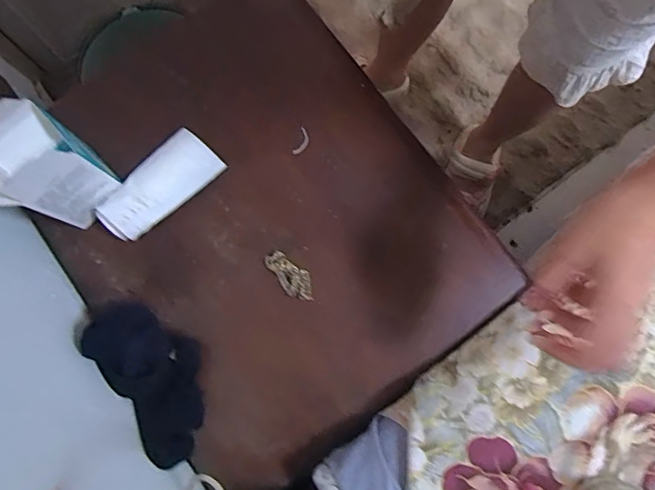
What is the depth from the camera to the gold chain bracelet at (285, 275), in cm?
50.0
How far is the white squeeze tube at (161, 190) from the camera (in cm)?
49.9
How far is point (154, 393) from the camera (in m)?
0.413
